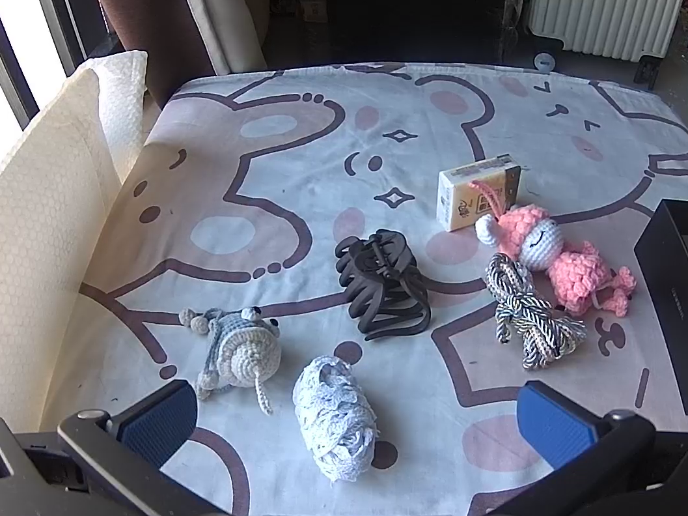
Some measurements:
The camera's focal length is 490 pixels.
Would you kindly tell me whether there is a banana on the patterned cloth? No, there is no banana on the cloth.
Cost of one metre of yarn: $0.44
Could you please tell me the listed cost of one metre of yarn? $0.44
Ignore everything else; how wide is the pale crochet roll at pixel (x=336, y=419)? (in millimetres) 48 mm
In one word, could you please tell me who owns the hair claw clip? Unknown
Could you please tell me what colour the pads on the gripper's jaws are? Blue
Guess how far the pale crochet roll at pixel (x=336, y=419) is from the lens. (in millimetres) 297 mm
